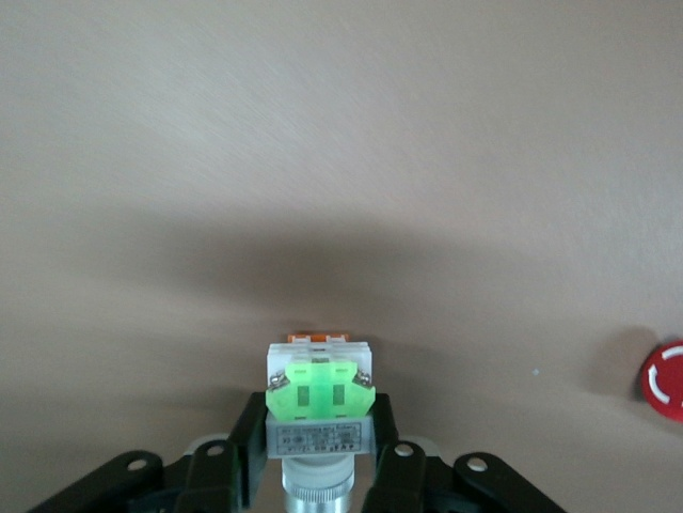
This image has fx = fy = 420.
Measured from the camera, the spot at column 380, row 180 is 17 centimeters away.
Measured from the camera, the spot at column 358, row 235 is 17 centimeters away.
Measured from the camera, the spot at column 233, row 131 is 16 centimeters away.
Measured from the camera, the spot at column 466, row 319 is 18 centimeters away.
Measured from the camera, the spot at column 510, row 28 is 16 centimeters away.
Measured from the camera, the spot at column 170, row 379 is 17 centimeters away.
